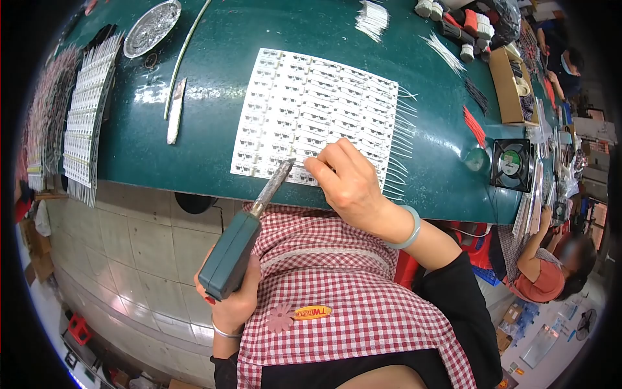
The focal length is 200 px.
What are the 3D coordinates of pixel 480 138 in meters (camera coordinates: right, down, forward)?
(0.374, -0.132, 0.334)

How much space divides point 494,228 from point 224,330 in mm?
1207

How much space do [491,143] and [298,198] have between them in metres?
0.498

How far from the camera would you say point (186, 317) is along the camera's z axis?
1.017 metres

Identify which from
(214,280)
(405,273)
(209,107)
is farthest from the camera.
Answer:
(405,273)

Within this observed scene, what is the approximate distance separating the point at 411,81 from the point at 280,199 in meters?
0.308

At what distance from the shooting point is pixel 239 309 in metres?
0.193

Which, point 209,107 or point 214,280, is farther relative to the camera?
point 209,107

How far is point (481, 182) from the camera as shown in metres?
0.363

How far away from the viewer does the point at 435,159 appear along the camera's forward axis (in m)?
0.323

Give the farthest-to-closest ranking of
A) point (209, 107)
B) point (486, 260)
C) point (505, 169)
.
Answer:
point (486, 260)
point (505, 169)
point (209, 107)

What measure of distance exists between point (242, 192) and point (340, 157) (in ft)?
0.489

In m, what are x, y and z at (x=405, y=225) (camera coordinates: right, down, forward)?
(0.127, 0.044, 0.268)

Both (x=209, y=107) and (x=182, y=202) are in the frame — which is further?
(x=182, y=202)

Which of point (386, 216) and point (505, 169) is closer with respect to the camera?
point (386, 216)

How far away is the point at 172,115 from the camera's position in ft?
0.731

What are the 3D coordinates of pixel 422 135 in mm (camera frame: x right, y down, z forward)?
(186, -107, 310)

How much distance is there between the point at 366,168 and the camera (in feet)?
0.736

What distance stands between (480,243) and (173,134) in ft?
6.418

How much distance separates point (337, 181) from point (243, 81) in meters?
0.199

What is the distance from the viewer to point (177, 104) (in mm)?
222

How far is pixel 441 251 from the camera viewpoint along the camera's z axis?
0.892 feet

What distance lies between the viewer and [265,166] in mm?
269
